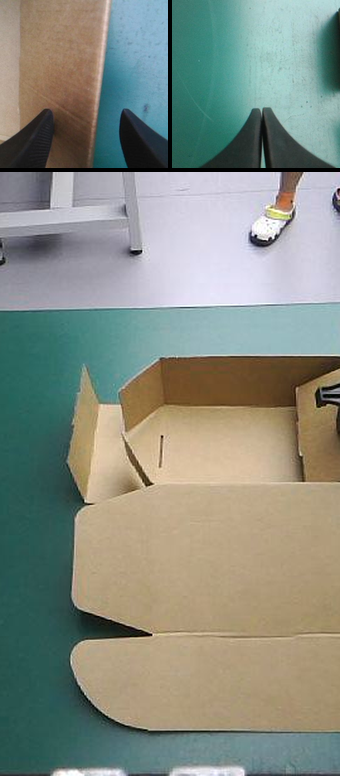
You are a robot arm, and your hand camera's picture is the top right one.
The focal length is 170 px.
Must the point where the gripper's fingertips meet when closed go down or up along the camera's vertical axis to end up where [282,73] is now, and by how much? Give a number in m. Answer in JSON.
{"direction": "up", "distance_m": 0.045}

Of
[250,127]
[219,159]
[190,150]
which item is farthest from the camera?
[190,150]

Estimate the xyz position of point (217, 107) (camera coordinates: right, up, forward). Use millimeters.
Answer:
(-65, -40, 300)

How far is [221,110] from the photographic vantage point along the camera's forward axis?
0.300 metres

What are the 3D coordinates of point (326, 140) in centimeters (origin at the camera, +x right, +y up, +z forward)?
(12.1, -9.7, 30.4)

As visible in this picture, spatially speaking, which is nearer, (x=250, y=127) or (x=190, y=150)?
(x=250, y=127)

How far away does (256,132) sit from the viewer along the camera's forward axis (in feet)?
0.285

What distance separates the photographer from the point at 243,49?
0.327 m

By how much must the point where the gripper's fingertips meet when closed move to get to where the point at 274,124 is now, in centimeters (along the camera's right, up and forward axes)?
(0.6, 0.4, -2.8)

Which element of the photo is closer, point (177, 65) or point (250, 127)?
point (250, 127)

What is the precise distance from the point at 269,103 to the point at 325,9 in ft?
0.780

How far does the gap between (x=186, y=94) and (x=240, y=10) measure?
19.4 centimetres

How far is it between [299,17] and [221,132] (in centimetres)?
27.1

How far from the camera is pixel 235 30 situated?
334 millimetres

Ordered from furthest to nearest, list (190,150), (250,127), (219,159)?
(190,150) → (250,127) → (219,159)

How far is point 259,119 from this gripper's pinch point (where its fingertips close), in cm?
2.3

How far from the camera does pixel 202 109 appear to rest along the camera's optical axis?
29.7 cm

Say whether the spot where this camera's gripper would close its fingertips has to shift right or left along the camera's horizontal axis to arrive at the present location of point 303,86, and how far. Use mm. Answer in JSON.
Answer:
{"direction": "right", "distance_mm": 84}

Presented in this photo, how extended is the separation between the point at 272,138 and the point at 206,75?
9.92 inches

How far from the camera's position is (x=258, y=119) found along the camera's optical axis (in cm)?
9.9

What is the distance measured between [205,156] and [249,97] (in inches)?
4.53

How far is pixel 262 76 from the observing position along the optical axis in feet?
1.046

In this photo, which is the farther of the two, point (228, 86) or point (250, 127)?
point (228, 86)

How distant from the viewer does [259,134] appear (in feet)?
0.290

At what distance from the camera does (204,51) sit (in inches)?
12.59

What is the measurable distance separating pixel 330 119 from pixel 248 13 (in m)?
0.256

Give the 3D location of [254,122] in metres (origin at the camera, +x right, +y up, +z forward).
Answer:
(-0.001, -0.021, 0.097)
